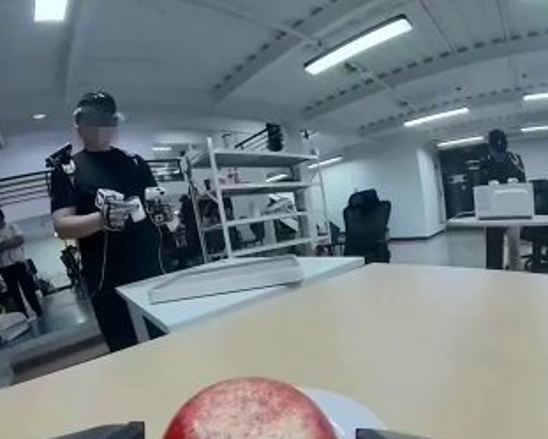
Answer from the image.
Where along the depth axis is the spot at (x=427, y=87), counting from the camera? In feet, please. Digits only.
13.4

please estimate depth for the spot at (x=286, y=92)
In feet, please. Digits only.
13.4

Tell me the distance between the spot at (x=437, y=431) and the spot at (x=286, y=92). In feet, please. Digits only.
14.7

